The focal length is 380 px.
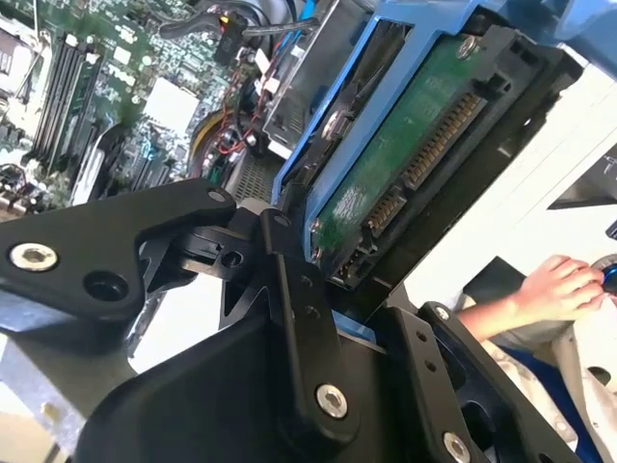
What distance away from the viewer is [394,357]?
0.095 metres

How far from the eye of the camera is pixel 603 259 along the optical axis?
687 mm

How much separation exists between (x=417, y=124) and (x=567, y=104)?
0.440 m

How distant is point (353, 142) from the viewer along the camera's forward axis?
0.401ft

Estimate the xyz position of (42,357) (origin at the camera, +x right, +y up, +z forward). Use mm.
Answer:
(-43, -21, 61)

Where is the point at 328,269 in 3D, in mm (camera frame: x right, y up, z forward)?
(6, -11, 109)

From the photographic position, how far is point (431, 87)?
0.313 ft

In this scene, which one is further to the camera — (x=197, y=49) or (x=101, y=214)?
(x=197, y=49)

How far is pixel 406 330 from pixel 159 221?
6.6 centimetres

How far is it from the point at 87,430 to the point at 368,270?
0.072 metres

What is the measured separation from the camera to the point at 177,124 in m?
0.410

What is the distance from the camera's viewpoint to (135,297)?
0.068 metres

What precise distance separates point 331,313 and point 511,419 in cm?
5.0

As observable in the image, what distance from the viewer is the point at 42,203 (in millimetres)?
456

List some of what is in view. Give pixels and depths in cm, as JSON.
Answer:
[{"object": "disk", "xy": [405, 164], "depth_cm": 9.4}]

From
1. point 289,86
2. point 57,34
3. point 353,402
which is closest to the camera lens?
point 353,402

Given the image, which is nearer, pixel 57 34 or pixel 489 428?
pixel 489 428

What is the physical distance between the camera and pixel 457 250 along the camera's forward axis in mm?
531
